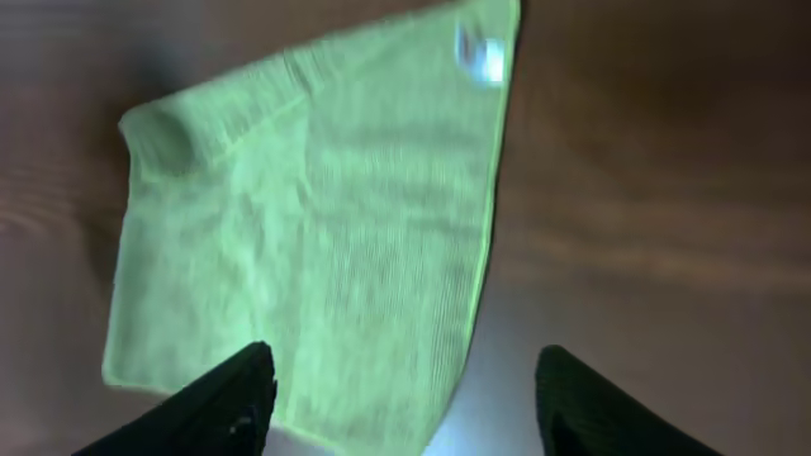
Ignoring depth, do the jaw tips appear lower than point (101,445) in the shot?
no
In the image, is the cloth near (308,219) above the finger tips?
yes
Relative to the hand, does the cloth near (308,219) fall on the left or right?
left
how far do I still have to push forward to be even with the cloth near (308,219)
189 millimetres
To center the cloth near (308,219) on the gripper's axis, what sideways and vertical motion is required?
66 millimetres to the left / 43 millimetres down
